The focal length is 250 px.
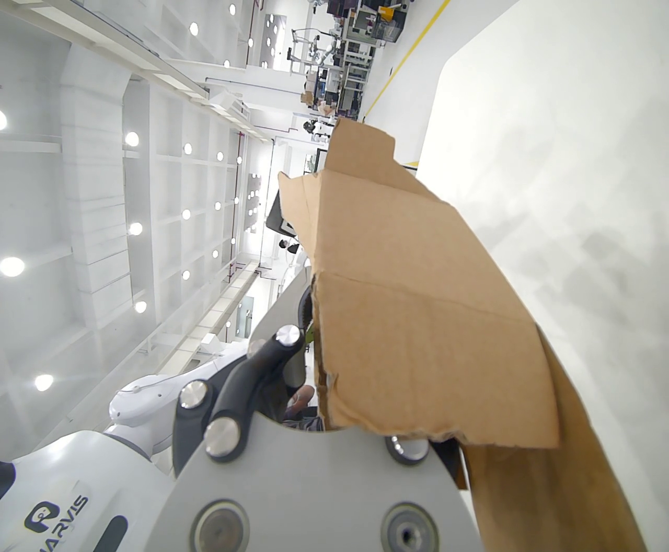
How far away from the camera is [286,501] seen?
1.86 inches

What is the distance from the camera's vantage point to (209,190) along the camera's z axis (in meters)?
6.208

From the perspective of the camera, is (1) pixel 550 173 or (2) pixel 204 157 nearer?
(1) pixel 550 173

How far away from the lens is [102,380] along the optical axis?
3974 mm

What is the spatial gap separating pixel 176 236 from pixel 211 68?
3456mm

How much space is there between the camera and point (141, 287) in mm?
4791

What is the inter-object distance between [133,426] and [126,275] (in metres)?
5.298

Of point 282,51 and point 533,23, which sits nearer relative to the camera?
point 533,23

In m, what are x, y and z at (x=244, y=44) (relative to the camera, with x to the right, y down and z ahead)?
(-2.004, -5.431, 5.711)

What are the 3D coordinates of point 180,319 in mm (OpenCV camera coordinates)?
(-3471, 1237, 5769)

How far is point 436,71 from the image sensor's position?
184.8cm

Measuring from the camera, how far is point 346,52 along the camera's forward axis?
3.865m

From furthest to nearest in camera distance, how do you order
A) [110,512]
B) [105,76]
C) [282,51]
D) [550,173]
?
[282,51]
[105,76]
[110,512]
[550,173]

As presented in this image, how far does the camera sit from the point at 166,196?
4.939 m

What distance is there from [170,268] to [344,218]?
247.65 inches

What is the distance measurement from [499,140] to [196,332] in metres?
6.814

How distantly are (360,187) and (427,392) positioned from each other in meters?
0.089

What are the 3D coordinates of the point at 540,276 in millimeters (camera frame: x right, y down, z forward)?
(200, 8, 221)

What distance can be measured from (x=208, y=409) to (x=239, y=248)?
7736mm

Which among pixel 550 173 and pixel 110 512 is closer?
pixel 550 173

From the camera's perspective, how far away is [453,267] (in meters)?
0.093

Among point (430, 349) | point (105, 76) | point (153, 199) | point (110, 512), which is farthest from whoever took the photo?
point (153, 199)

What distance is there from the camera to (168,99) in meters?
4.473
